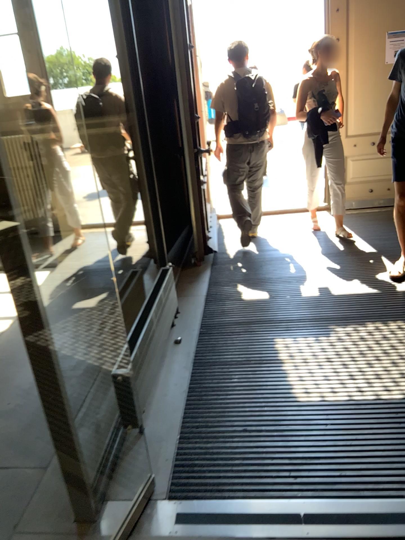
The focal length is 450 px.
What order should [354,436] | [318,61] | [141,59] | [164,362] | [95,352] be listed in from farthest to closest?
1. [141,59]
2. [318,61]
3. [95,352]
4. [164,362]
5. [354,436]

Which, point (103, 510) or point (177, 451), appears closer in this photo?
point (103, 510)

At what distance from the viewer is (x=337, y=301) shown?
307cm

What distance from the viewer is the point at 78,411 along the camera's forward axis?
83.3 inches

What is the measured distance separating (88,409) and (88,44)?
284 centimetres

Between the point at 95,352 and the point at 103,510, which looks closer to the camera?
the point at 103,510

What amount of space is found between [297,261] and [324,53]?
5.75ft

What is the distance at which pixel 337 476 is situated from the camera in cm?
174

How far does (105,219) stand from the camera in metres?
4.02

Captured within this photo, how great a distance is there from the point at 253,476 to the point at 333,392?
0.64 meters

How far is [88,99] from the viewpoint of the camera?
360 centimetres

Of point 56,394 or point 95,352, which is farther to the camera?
point 95,352

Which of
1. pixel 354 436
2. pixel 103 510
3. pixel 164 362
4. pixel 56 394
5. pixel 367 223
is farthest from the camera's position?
pixel 367 223

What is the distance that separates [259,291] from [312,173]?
1.52 meters

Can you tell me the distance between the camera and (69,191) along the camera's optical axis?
3.91 meters

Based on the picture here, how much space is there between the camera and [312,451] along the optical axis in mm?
1869

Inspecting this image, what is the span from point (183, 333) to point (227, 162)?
1.89m

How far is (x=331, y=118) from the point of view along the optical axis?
408 centimetres

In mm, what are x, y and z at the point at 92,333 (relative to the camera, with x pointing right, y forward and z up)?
(-736, 3059, -469)

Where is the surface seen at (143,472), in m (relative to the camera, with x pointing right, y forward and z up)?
(-0.24, 1.85, -0.86)

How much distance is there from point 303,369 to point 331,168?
7.72ft

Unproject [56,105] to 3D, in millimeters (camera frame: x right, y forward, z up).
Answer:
(-1176, 3672, 1289)

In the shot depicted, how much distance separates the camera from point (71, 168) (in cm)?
384
